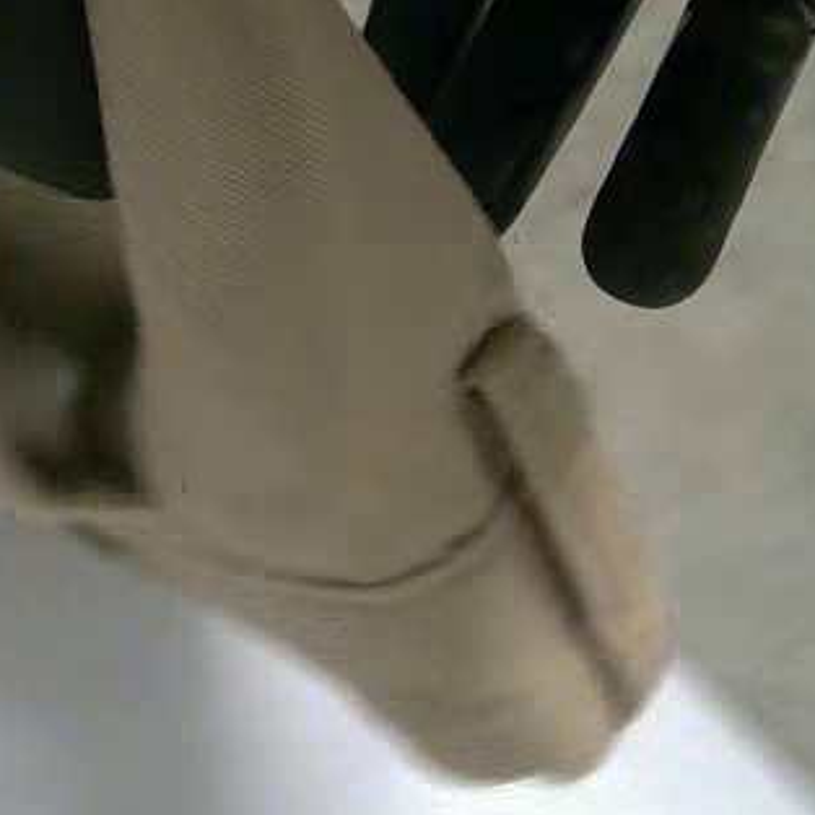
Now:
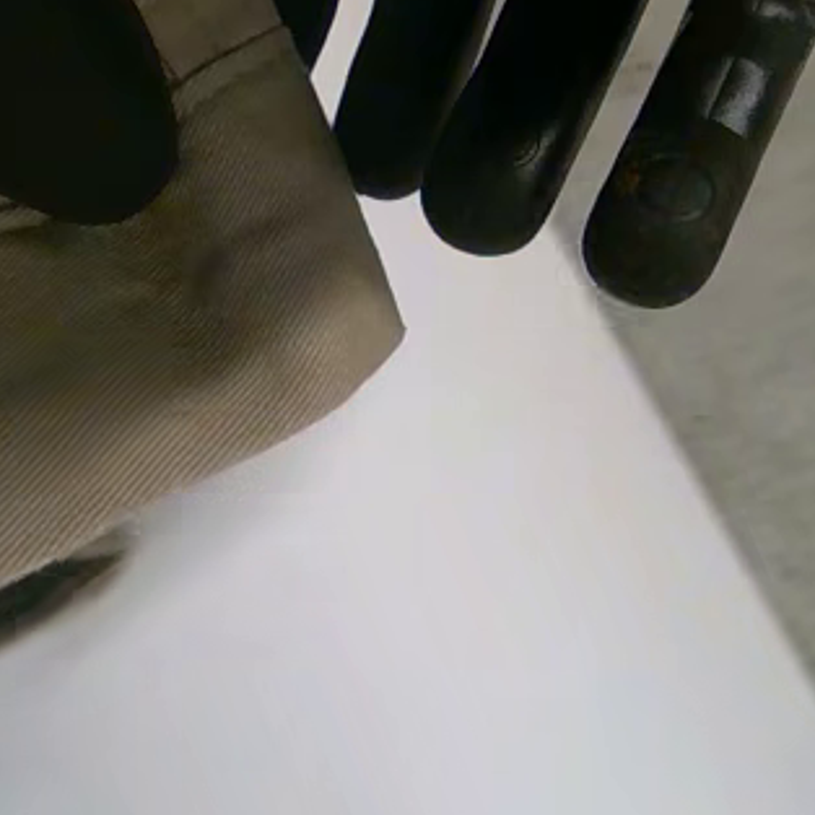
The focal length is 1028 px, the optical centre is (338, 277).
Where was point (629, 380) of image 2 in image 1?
[689, 673]
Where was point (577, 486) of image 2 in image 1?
[660, 809]
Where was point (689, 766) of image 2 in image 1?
out of view
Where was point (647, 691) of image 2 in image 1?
out of view
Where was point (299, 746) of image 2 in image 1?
out of view
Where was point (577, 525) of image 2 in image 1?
out of view
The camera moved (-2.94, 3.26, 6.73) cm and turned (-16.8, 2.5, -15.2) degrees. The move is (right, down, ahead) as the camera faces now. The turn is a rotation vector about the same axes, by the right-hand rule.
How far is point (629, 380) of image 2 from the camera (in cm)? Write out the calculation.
Match in image 1: (689, 673)
Lens distortion: small
Without the rotation = (689, 673) rotated by (16.8, -2.5, 15.2) degrees = (548, 418)
Disparity in x = 548 - 629 = -81 px
Pixels from centre = 548 - 338 = 210 px
Depth = (focal length × move right - pixels from centre × move ahead) / disparity = (1028 × (-2.94) - 210 × 6.73) / (-81) = (-3022.32 - 1413.3) / (-81) = -4435.62 / (-81) = 54.8 cm
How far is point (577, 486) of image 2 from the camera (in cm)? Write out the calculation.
Match in image 1: (660, 809)
Lens distortion: small
Without the rotation = (660, 809) rotated by (16.8, -2.5, 15.2) degrees = (485, 519)
Disparity in x = 485 - 577 = -92 px
Pixels from centre = 485 - 338 = 147 px
Depth = (focal length × move right - pixels from centre × move ahead) / disparity = (1028 × (-2.94) - 147 × 6.73) / (-92) = (-3022.32 - 989.31) / (-92) = -4011.63 / (-92) = 43.6 cm
